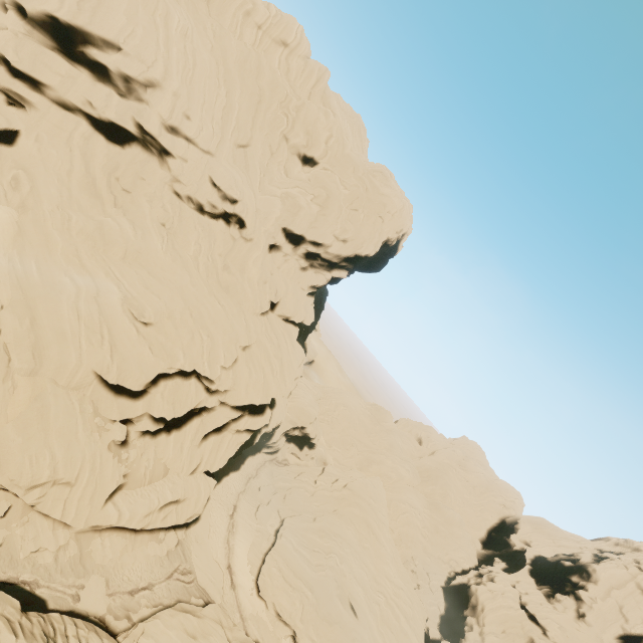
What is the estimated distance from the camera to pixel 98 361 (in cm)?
2266

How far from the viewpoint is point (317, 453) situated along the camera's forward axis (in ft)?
238

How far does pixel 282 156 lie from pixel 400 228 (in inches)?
646

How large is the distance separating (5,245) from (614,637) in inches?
3238

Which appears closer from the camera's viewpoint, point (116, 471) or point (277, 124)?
point (116, 471)

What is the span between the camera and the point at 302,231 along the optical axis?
34.5 meters

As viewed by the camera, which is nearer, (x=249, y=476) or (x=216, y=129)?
(x=216, y=129)

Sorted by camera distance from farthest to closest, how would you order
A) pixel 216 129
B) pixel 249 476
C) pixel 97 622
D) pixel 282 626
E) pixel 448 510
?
pixel 448 510 > pixel 249 476 > pixel 282 626 > pixel 216 129 > pixel 97 622

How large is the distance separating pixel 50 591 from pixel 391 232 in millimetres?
42608

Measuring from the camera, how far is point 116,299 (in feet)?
81.0

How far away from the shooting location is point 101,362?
22.7 m

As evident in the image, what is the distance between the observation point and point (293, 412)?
56.5 metres

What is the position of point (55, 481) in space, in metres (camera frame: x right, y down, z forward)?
(-17.03, 10.27, 20.61)

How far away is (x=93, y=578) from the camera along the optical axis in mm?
23203

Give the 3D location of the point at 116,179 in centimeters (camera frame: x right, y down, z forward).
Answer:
(-1859, -1286, 2909)

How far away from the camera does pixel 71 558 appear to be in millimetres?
22422

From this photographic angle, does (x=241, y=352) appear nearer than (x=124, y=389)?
No

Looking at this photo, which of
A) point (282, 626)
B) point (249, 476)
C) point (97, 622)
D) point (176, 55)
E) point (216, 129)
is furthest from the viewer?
point (249, 476)

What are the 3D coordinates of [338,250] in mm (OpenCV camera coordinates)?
(1880, -8035, 36469)

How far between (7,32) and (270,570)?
53.8m

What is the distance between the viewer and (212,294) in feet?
101

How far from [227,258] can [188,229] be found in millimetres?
4541

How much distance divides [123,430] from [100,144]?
80.2ft
